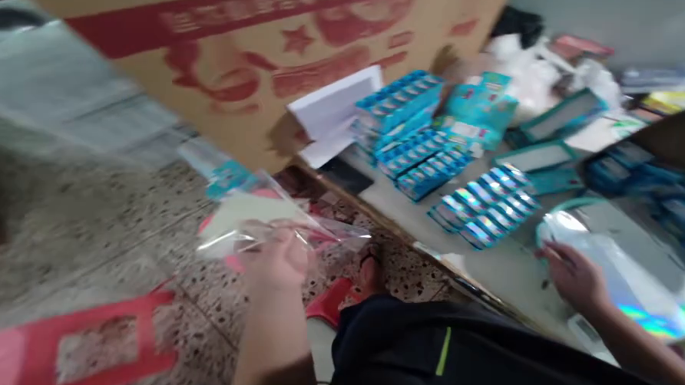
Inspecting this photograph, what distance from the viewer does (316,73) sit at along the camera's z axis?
1.597 feet

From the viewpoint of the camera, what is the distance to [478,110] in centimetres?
64.3

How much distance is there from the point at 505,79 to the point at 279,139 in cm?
68.7

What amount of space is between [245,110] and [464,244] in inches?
25.03

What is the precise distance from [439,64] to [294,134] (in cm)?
54.2

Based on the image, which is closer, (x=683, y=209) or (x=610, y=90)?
(x=683, y=209)

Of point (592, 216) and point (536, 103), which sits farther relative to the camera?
point (536, 103)

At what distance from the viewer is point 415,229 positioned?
635 mm

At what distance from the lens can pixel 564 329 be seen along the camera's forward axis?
479 millimetres

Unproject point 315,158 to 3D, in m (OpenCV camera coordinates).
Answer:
(-0.069, -0.125, 0.694)

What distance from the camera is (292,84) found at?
0.490 meters

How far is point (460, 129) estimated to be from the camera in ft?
2.188

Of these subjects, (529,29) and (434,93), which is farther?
(529,29)

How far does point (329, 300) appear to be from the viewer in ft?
3.251

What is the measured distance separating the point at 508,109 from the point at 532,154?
7.91 inches

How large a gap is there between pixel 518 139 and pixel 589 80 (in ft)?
1.417

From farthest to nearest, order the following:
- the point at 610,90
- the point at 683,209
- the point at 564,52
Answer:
the point at 564,52 > the point at 610,90 > the point at 683,209

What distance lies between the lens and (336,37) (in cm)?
43.0

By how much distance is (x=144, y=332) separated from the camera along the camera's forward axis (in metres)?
1.407

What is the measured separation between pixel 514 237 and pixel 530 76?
645 millimetres

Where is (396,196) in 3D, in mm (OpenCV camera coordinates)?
(148, 14, 658)

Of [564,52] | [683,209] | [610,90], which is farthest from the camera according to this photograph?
[564,52]

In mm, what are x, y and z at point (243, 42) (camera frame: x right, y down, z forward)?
(-142, -291, 372)
